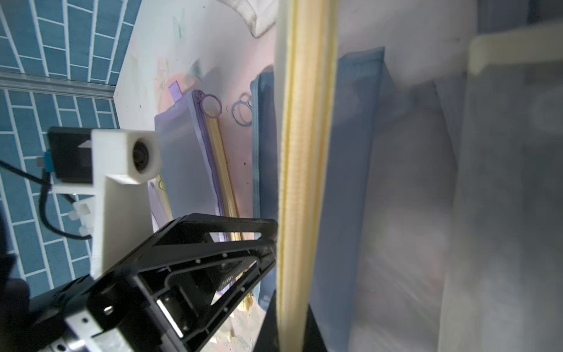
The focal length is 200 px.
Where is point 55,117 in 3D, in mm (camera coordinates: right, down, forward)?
(-628, -151, 561)

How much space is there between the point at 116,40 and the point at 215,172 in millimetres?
474

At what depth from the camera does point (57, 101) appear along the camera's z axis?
0.566 metres

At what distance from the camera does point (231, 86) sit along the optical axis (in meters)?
0.223

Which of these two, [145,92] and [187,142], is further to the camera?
[145,92]

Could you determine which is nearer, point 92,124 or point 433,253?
point 433,253

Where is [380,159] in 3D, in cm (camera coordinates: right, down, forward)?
(6.2, -1.0, 12.4)

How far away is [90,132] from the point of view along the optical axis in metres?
0.118

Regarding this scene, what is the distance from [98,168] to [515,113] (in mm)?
210

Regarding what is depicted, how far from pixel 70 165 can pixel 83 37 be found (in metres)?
0.520

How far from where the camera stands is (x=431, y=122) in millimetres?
105

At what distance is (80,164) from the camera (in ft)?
0.394

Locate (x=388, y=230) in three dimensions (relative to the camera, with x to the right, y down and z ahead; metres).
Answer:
(0.069, 0.033, 0.127)

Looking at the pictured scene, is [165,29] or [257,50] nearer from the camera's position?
[257,50]

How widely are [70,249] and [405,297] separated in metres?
0.809

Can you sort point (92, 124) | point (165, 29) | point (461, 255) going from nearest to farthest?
point (461, 255)
point (165, 29)
point (92, 124)

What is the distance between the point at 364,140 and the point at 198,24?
25.2cm

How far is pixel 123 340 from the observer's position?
4.13 inches

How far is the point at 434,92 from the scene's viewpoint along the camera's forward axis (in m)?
0.102

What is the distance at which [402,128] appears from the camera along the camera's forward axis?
114 mm

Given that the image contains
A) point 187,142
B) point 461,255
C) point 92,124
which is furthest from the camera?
point 92,124

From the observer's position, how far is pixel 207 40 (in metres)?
0.244

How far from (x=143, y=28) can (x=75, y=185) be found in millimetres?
393
